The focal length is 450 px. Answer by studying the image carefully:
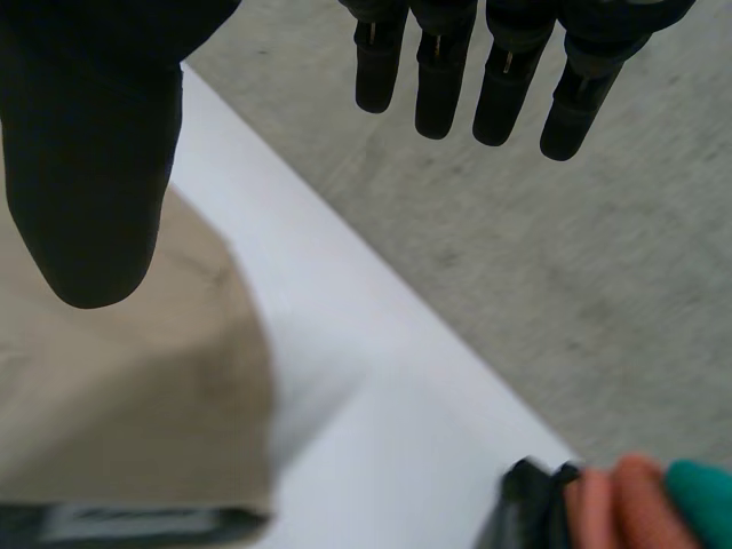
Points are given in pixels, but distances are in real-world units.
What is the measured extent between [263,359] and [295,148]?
0.436m

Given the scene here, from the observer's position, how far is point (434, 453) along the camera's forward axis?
402mm

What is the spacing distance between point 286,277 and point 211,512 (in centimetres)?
25.2

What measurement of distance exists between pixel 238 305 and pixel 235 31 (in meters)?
0.527

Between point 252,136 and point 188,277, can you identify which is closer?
point 188,277

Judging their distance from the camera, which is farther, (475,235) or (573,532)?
(475,235)

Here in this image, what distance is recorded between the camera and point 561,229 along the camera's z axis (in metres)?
0.577

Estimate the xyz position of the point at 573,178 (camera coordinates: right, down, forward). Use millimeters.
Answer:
(265, -115, 561)

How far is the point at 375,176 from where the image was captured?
65.7 centimetres

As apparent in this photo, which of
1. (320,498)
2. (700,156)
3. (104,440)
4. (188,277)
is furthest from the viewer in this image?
(700,156)

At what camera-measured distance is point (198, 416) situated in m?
0.272

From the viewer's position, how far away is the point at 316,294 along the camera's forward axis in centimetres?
47.0

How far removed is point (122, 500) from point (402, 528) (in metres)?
0.187

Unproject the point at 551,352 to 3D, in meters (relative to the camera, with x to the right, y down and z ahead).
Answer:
(0.258, 0.112, 0.610)

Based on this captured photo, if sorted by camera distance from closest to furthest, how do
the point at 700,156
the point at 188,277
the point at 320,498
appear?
the point at 320,498
the point at 188,277
the point at 700,156

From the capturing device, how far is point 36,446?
20.6 centimetres

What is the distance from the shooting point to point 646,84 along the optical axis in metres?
0.514

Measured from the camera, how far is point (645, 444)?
0.586 meters

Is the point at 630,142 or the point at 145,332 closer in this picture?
the point at 145,332

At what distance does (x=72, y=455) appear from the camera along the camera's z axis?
21.3cm

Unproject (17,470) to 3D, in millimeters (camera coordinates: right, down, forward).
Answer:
(-150, 87, 195)

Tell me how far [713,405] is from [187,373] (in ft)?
2.005

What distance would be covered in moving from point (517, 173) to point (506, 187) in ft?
0.073
